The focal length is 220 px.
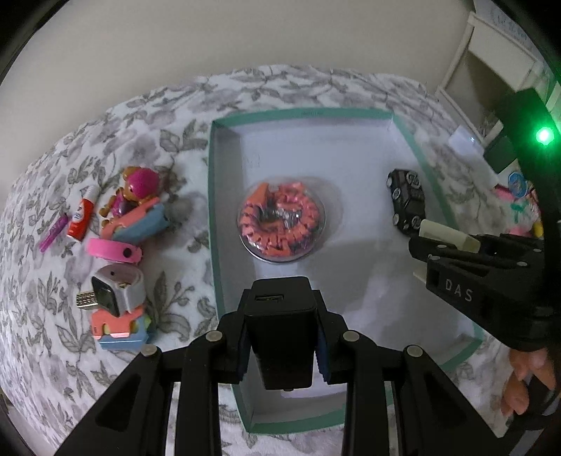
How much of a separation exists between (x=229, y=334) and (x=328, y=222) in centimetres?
14.0

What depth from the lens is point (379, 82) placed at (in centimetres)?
29.9

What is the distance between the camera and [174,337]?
158mm

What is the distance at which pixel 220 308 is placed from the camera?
0.144m

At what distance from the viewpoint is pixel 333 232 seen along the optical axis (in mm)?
190

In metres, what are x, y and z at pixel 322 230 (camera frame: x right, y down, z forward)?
(0.034, -0.008, 0.173)

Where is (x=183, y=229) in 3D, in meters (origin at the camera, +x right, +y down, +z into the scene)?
(-0.092, -0.011, 0.193)

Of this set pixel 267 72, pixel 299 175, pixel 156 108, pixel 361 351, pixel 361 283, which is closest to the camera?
pixel 361 351

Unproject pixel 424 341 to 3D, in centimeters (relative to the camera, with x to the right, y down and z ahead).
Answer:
(13.8, 9.6, 15.5)

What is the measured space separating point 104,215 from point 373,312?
11.14 inches

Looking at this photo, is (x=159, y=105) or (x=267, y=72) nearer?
(x=159, y=105)

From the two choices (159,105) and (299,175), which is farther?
(159,105)

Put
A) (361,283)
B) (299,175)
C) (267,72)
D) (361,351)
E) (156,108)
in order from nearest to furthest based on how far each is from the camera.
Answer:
(361,351) → (361,283) → (299,175) → (156,108) → (267,72)

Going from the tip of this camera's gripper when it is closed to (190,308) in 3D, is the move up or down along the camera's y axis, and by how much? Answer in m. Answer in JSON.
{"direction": "down", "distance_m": 0.023}

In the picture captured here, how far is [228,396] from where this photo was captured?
5.62 inches

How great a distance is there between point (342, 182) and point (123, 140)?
32.3 cm

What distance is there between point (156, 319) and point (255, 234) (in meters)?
0.121

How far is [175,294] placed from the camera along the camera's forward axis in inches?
6.76

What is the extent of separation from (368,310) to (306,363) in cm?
9.5

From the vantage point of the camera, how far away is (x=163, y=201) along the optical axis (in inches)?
7.98

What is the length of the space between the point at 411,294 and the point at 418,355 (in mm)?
131

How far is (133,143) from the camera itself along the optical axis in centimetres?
23.4

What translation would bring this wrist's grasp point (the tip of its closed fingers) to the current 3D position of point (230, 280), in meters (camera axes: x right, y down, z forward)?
(-0.041, -0.002, 0.044)

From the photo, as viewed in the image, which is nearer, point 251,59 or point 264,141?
point 264,141

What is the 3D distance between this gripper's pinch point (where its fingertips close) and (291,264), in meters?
0.053

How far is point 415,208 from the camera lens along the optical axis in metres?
0.174

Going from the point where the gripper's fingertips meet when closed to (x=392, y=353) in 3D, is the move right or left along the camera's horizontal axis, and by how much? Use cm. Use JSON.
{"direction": "right", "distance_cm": 4.5}
